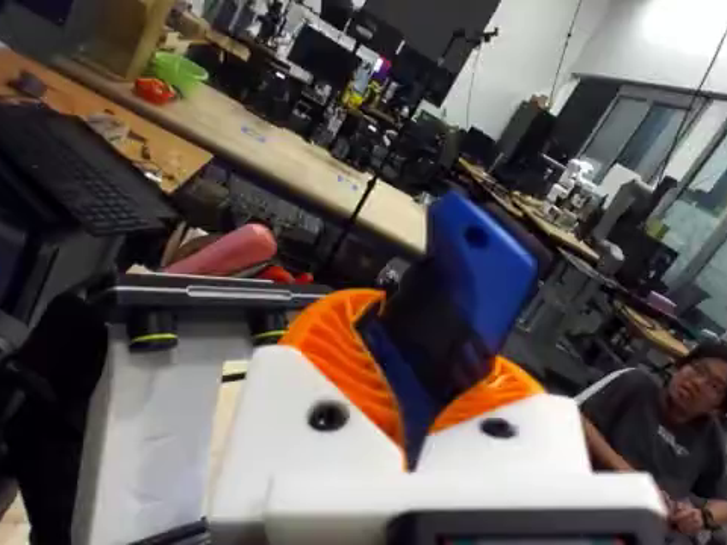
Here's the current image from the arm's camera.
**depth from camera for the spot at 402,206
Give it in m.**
2.93 meters

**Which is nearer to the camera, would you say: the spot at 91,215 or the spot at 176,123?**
The spot at 91,215

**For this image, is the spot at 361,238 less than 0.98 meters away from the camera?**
No

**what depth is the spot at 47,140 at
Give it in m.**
1.09 meters

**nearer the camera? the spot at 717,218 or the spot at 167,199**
The spot at 167,199

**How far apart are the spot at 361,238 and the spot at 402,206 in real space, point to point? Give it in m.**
0.63 meters

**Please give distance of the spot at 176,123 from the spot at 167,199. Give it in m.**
1.16 meters

